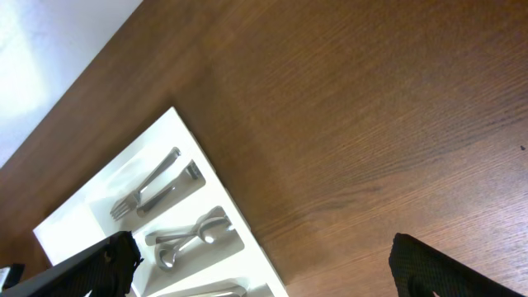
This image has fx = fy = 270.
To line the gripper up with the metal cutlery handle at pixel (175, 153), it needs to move 14.0 cm left.
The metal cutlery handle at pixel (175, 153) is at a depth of 42.7 cm.
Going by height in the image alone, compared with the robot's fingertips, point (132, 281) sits lower.
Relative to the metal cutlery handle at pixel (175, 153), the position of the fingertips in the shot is lower.
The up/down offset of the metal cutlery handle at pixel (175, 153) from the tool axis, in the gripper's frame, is 11.5 cm down.
